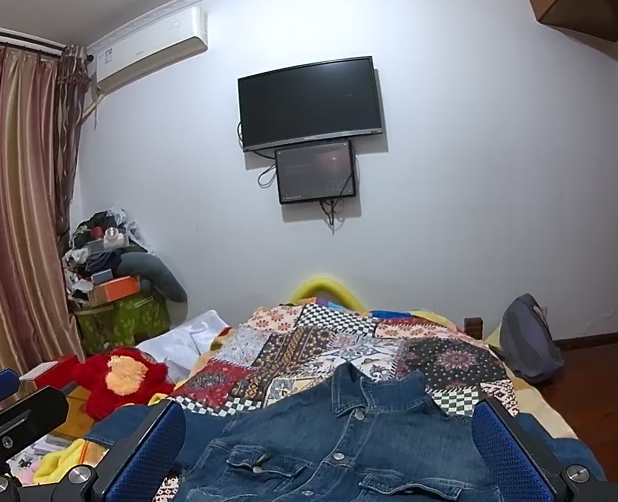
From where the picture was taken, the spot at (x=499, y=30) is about 144.9 centimetres away.
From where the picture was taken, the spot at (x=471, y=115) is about 157.4 centimetres away.
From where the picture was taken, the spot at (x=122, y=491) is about 6.0 centimetres away.
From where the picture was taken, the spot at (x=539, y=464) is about 5.9 centimetres away.
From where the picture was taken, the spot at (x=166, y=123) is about 192.8 centimetres away.
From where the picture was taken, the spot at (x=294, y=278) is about 189.7 centimetres away.
